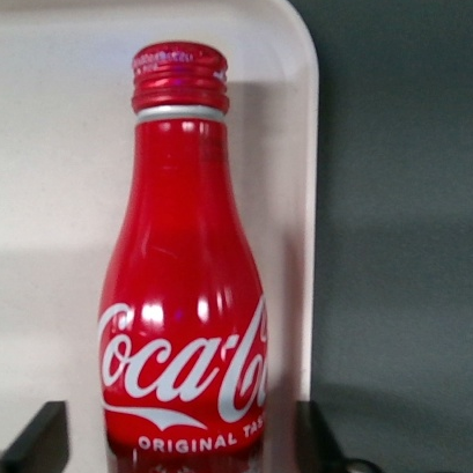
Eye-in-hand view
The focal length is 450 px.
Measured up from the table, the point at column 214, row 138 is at 1.4 inches.
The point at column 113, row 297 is 1.7 inches above the table.
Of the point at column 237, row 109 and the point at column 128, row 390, the point at column 128, row 390 is higher.
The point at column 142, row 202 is 1.6 inches above the table.
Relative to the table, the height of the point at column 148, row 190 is 1.6 inches.
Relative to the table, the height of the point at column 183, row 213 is 1.7 inches.
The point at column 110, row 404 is 1.9 inches above the table.
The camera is 6.6 inches above the table.
